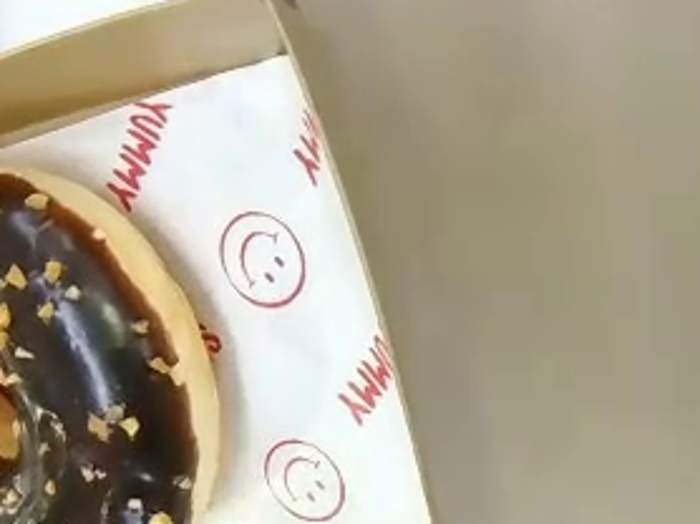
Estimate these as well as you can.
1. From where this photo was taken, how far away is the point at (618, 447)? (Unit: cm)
43 centimeters
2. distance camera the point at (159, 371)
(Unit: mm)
150 millimeters
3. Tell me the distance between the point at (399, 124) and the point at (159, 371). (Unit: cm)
28 centimeters
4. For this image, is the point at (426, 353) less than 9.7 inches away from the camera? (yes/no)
No
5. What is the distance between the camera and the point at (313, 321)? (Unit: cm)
16 centimeters
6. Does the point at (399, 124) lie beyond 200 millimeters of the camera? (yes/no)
Yes
